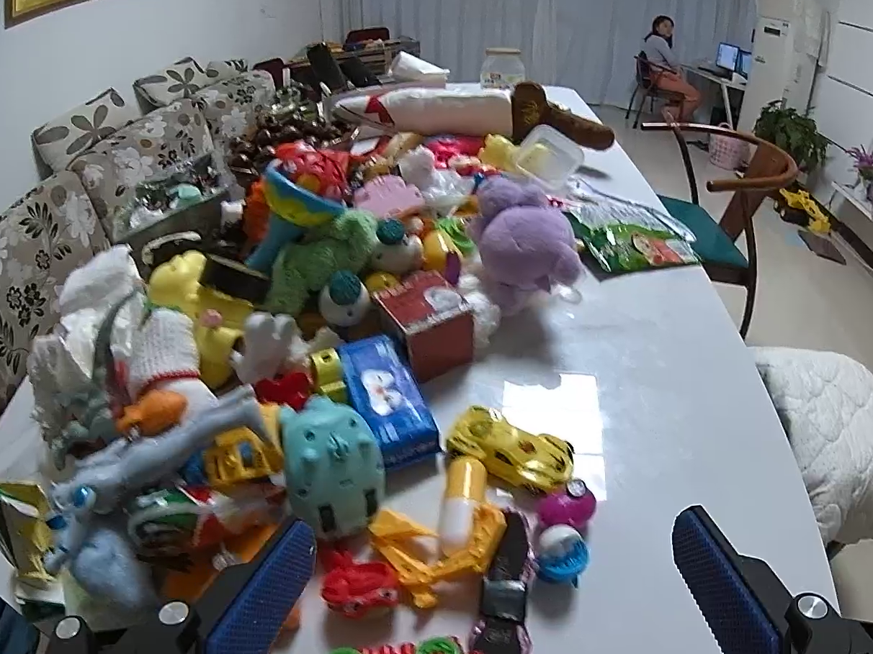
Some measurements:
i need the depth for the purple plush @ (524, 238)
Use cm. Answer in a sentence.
Measured from the camera, the purple plush @ (524, 238) is 30.0 centimeters away.
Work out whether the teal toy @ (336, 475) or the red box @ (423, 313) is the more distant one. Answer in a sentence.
Between the teal toy @ (336, 475) and the red box @ (423, 313), the more distant from the lens is the red box.
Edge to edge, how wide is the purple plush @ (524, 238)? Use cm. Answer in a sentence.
The estimated width of the purple plush @ (524, 238) is 6.9 centimeters.
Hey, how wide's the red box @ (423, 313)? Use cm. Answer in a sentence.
The real-world width of the red box @ (423, 313) is close to 5.1 centimeters.
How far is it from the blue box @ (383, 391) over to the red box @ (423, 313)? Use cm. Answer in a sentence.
From the blue box @ (383, 391) to the red box @ (423, 313) it is 5.7 centimeters.
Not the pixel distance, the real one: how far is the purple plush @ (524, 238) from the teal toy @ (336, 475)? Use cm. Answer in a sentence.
A straight line from the purple plush @ (524, 238) to the teal toy @ (336, 475) would be 20.3 centimeters long.
